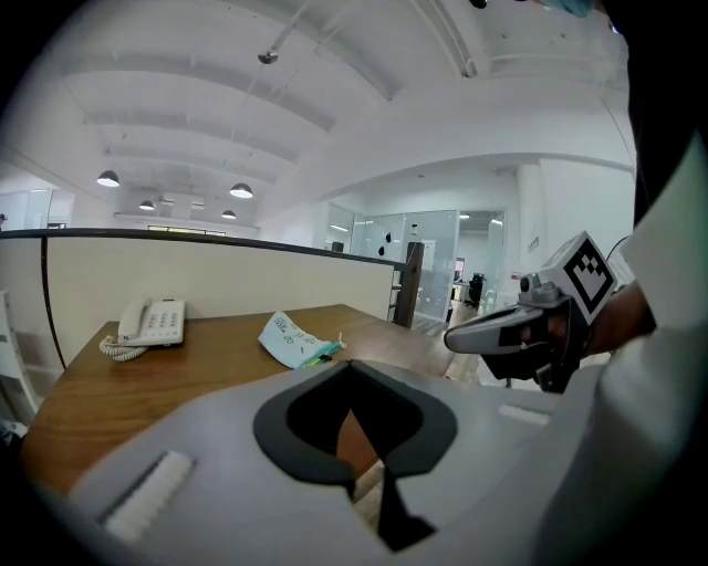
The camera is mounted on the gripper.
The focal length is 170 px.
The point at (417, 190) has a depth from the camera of 345 cm.
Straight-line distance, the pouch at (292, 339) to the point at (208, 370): 19 cm.
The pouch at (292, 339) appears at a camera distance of 37 cm.
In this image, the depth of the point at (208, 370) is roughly 25 cm.
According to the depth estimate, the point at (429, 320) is 336 cm from the camera.
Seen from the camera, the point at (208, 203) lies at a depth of 377 cm.
